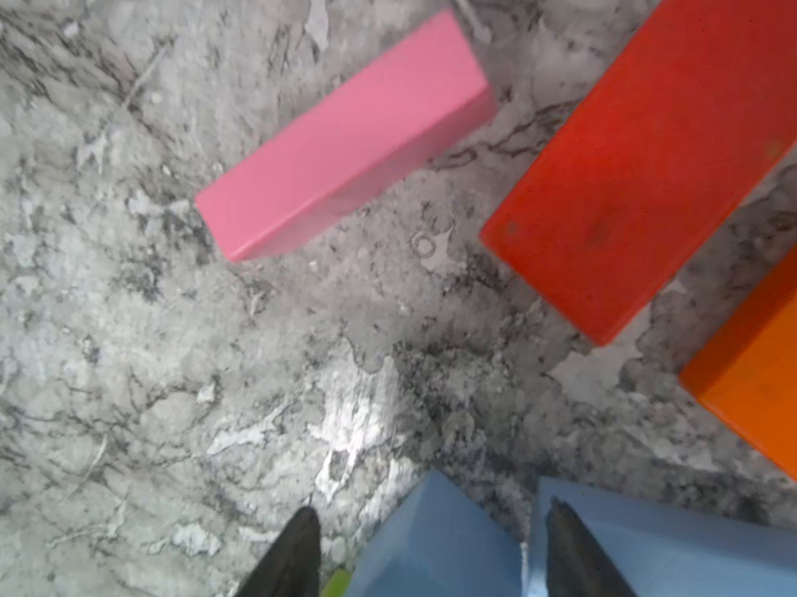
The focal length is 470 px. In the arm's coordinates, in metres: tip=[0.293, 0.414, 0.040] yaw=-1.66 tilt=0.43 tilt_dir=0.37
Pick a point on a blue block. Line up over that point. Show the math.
Blue block: pixel (741, 589)
Spot straight below the gripper: (437, 537)
Error right in the image ~ 0.062 m
Error up in the image ~ -0.011 m
Image right, in the arm's axes = (cos(yaw), sin(yaw)) = (cos(-1.66), sin(-1.66)) = (-0.089, -0.996)
Image up, in the arm's axes = (-sin(yaw), cos(yaw)) = (0.996, -0.089)
Move = error right * image right + error up * image up = 0.062 * (-0.089, -0.996) + (-0.011) * (0.996, -0.089) = (-0.016, -0.061) m
Goal = tip + move = (0.293, 0.414) + (-0.016, -0.061) = (0.277, 0.353) m
Distance to move = sqrt((-0.016)**2 + (-0.061)**2) = 0.063 m
Lined up before moving (within 0.02 m)? 0.063 >= 0.02, so no
